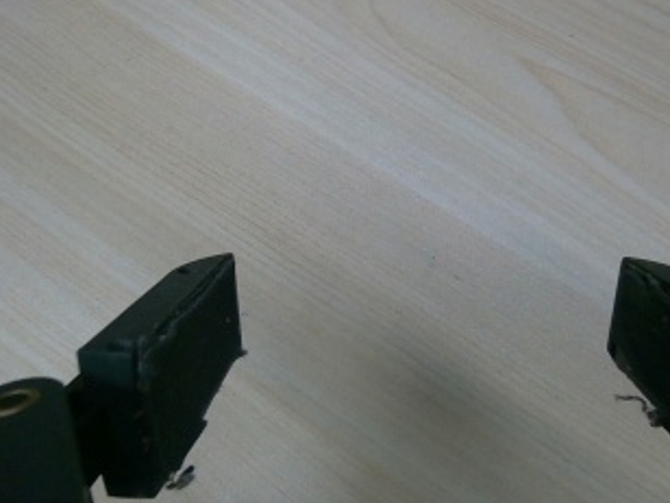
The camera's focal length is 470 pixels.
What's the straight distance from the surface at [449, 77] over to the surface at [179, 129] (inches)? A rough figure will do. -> 4 in
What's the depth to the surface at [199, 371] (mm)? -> 81 mm
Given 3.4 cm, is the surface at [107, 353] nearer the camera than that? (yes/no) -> No
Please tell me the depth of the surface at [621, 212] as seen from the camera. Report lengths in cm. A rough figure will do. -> 15 cm
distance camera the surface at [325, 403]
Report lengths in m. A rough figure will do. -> 0.15 m
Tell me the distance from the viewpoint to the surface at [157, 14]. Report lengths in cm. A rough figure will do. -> 19 cm
